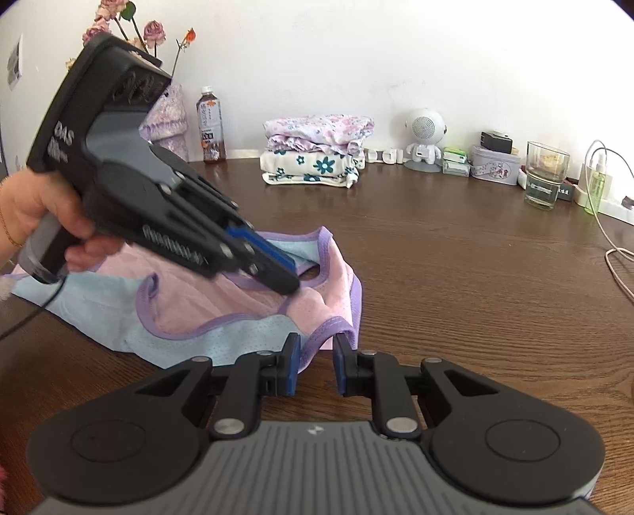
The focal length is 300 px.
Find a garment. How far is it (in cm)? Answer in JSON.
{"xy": [282, 167], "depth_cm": 49.4}
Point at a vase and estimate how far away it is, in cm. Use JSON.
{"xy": [163, 127], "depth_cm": 65.4}
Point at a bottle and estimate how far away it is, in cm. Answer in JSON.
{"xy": [208, 108], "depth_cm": 63.7}
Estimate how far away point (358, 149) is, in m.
0.433
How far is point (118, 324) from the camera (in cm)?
20.6
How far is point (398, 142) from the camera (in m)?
0.617
